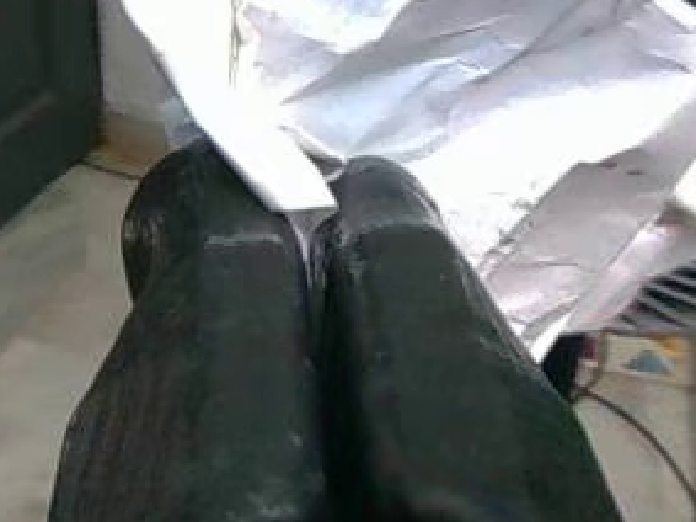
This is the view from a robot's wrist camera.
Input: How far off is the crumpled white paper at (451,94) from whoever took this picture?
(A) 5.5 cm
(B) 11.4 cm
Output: (B) 11.4 cm
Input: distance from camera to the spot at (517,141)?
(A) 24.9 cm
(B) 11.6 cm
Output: (B) 11.6 cm
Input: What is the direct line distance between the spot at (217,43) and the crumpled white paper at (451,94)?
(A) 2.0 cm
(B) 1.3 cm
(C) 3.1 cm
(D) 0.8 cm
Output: (C) 3.1 cm
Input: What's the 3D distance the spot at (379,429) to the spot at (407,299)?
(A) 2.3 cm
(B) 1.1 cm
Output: (B) 1.1 cm
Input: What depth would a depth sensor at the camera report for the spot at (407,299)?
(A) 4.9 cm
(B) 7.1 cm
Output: (B) 7.1 cm
